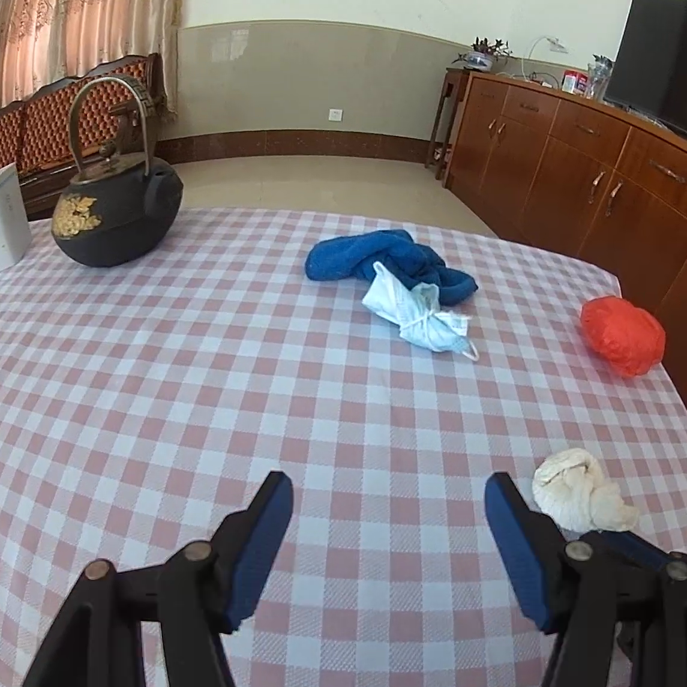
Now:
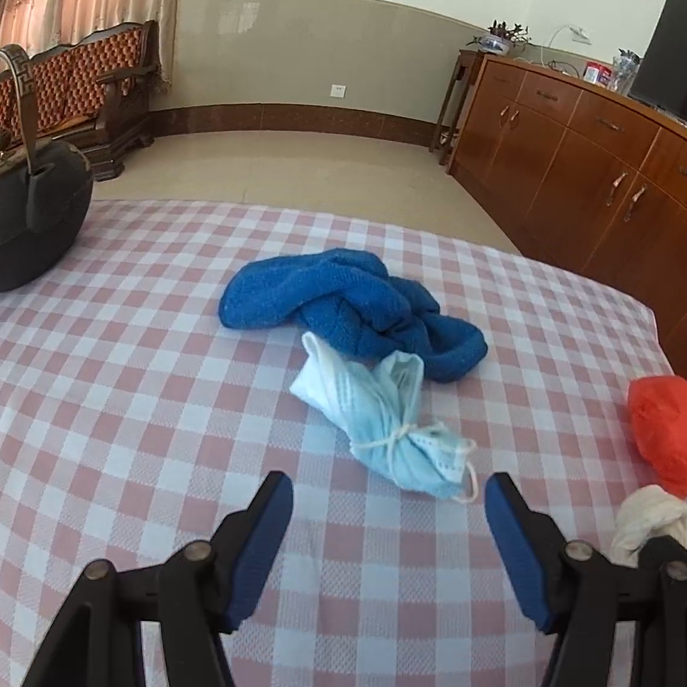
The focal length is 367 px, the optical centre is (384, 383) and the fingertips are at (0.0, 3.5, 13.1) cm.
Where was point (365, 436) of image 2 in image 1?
[409, 317]
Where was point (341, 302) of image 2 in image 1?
[386, 256]
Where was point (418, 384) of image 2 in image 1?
[436, 299]
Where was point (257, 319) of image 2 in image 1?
[333, 270]
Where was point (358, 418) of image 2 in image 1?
[405, 306]
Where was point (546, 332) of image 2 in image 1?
[521, 284]
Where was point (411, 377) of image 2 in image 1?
[432, 295]
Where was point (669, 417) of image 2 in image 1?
[604, 316]
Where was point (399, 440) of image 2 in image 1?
[429, 317]
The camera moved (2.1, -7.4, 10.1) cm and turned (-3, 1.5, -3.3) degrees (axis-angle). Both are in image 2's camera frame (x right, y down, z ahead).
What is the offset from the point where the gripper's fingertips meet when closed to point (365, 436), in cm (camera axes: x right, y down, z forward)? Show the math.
Same point in image 1: (409, 317)
Lens distortion: small
Without the rotation = (409, 317) rotated by (3, -1.5, 3.3) degrees = (404, 298)
Parallax in y = 298 − 436 = -138 px
Pixels from centre = 298 − 383 = -85 px
Depth = (focal length × move down − pixels from centre × move ahead) ÷ parallax = (367 × (-7.4) − (-85) × 10.1) ÷ (-138) = (-2715.8 − (-858.5)) ÷ (-138) = -1857.3 ÷ (-138) = 13.5 cm
Right of the camera = (x − centre x) × depth ÷ focal length = (365 − 384) × 13.5 ÷ 367 = -0.7 cm
Down from the camera = (y − centre y) × depth ÷ focal length = (436 − 383) × 13.5 ÷ 367 = 1.9 cm
From the fingertips = (right, down, depth) − fingertips = (-0.7, 1.9, 13.5) − (0.0, 3.5, 13.1) = (-0.7, -1.6, 0.4) cm
Would the fingertips close on that exact spot? maybe
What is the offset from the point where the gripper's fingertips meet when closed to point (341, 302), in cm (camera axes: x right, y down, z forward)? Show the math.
Same point in image 1: (386, 256)
Lens distortion: too large to triangulate
Depth ≈ 16.4 cm
Right of the camera = (x − centre x) × depth ÷ focal length = (341 − 384) × 16.4 ÷ 367 = -1.9 cm
Down from the camera = (y − centre y) × depth ÷ focal length = (302 − 383) × 16.4 ÷ 367 = -3.6 cm
From the fingertips = (right, down, depth) − fingertips = (-1.9, -3.6, 16.4) − (0.0, 3.5, 13.1) = (-1.9, -7.1, 3.3) cm
Would the fingertips close on that exact spot? no
